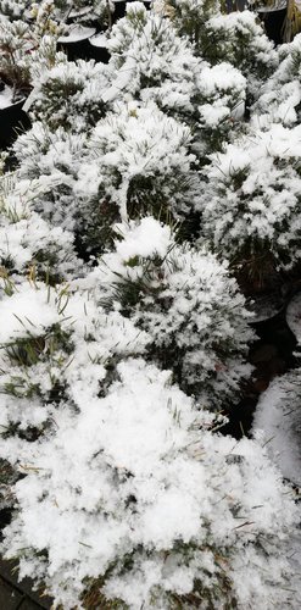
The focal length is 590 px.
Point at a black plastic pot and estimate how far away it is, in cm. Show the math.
Pixel: (274, 23)
Opposite edges: (272, 11), (276, 43)
Apparent size = sqrt((276 - 272)^2 + (43 - 11)^2) = 32 px
Actual size: about 10.8 cm
Depth = focal length * actual size / apparent size = 590 * 10.8 / 32 = 199.1 cm
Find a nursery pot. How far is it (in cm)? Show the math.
Pixel: (77, 43)
Opposite edges: (68, 59), (87, 27)
Apparent size = sqrt((87 - 68)^2 + (59 - 27)^2) = 37 px
Actual size: about 14.4 cm
Depth = focal length * actual size / apparent size = 590 * 14.4 / 37 = 229.6 cm
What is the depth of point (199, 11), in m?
1.558
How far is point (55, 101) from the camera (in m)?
1.575
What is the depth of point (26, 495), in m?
1.027
